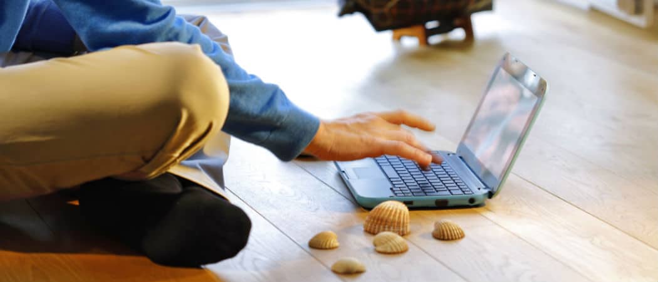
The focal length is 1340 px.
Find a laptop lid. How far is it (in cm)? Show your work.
Location: (501, 121)
Edge pixels: (480, 179), (522, 64)
Size in the image = sqrt((522 - 480)^2 + (179 - 64)^2) = 122 px
Actual size: about 18.1 cm
Depth = focal length * actual size / size in the image = 1340 * 18.1 / 122 = 198.8 cm
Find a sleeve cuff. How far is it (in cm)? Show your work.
Location: (292, 135)
Edge pixels: (274, 153), (312, 114)
Size in the image = sqrt((312 - 274)^2 + (153 - 114)^2) = 54 px
Actual size: about 7.0 cm
Depth = focal length * actual size / size in the image = 1340 * 7.0 / 54 = 173.7 cm
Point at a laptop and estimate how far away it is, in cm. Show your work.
Location: (470, 153)
Edge pixels: (366, 207), (545, 93)
Size in the image = sqrt((545 - 366)^2 + (207 - 93)^2) = 212 px
Actual size: about 31.3 cm
Depth = focal length * actual size / size in the image = 1340 * 31.3 / 212 = 197.8 cm
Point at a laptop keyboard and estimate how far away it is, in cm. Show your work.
Location: (420, 177)
Edge pixels: (374, 159), (472, 192)
Size in the image = sqrt((472 - 374)^2 + (192 - 159)^2) = 103 px
Actual size: about 15.1 cm
Depth = focal length * actual size / size in the image = 1340 * 15.1 / 103 = 196.4 cm
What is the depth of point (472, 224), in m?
1.889
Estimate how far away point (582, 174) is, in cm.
210.4
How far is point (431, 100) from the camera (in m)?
2.521
